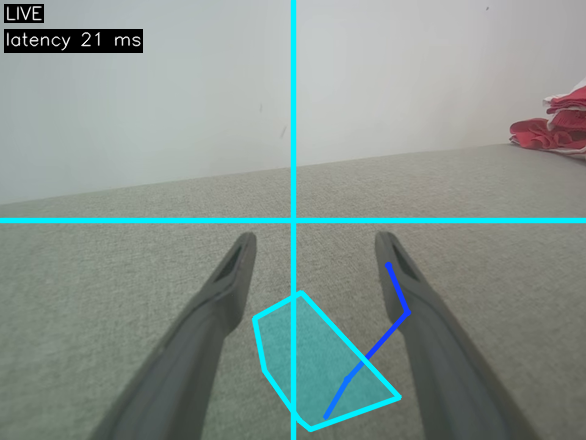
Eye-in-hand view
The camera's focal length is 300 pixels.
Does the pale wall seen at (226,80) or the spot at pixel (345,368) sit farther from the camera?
The pale wall seen at (226,80) is deeper.
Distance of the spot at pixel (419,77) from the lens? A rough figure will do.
517 millimetres from the camera.
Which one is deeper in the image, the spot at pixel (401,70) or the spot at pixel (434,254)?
The spot at pixel (401,70), it's more distant.
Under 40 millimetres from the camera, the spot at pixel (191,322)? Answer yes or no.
no
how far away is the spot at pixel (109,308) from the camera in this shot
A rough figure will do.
I'd estimate 123 millimetres.
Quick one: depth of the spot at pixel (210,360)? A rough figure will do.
About 72 millimetres from the camera.
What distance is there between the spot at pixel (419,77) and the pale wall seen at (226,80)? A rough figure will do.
Looks like 339 millimetres.
